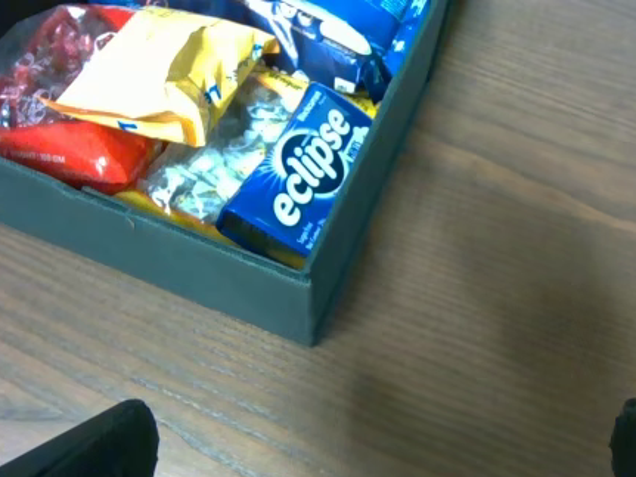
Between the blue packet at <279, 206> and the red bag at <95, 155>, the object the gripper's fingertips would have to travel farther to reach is the red bag.
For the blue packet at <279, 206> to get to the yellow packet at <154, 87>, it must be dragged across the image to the left.
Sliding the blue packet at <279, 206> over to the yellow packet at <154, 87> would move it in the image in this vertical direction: up.
